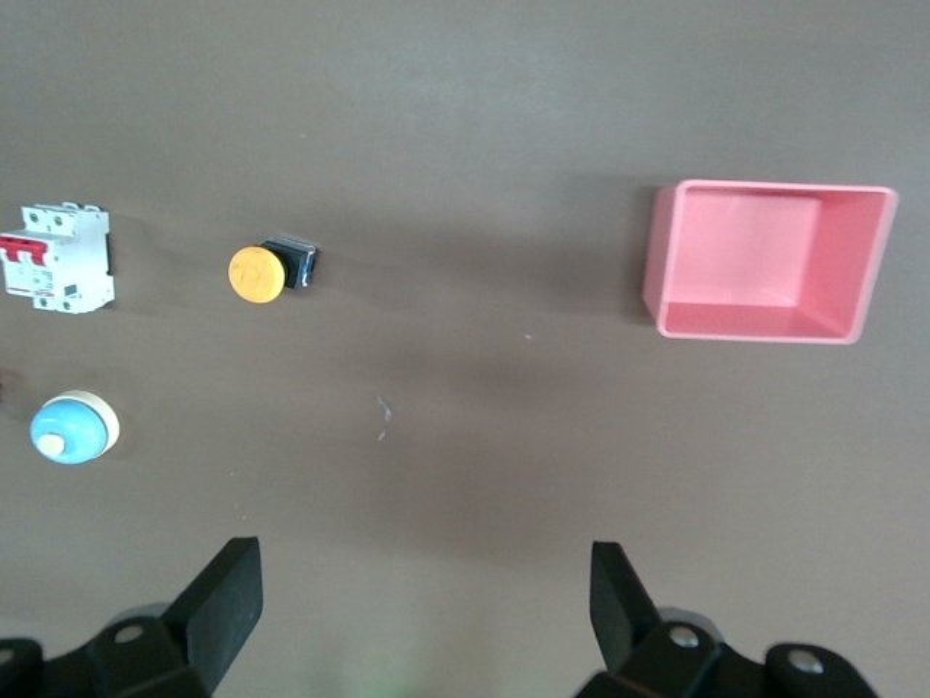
Going straight from the yellow button near <256, 269> to the pink-red box near <753, 261> covers 38.4 centimetres.
Edge to edge, the yellow button near <256, 269> spans 3.8 centimetres.
From where the picture was taken, the yellow button near <256, 269> is about 38.4 centimetres away.
